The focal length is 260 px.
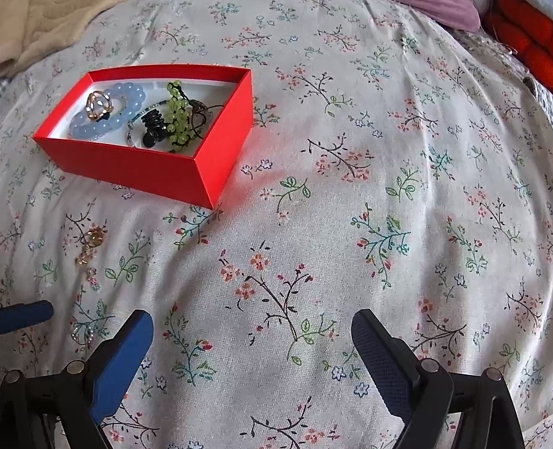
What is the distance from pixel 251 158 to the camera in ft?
0.649

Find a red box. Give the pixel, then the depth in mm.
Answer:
[161,169], 146 mm

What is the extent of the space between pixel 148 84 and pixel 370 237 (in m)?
0.221

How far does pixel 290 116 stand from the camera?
21.5cm

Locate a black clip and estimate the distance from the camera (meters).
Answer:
(150, 125), 0.152 meters

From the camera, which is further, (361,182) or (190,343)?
(361,182)

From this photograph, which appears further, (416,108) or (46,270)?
(416,108)

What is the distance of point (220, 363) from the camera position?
133 mm

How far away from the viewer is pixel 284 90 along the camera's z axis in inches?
8.97

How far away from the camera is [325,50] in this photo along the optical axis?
0.254 meters

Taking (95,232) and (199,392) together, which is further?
(95,232)

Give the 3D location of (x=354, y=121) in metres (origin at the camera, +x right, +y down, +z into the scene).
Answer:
(0.072, -0.094, 0.215)

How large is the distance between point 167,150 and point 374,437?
0.232 metres

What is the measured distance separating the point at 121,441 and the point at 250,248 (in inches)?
6.62

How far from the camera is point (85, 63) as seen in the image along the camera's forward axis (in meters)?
0.281

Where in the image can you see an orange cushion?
[540,53]

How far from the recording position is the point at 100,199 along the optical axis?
0.585 ft

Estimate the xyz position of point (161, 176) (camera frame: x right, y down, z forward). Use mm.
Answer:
(-74, -32, 154)

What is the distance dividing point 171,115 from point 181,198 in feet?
0.206

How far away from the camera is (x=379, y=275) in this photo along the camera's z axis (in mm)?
158

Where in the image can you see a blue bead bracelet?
(110, 119)

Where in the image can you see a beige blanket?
(51, 3)
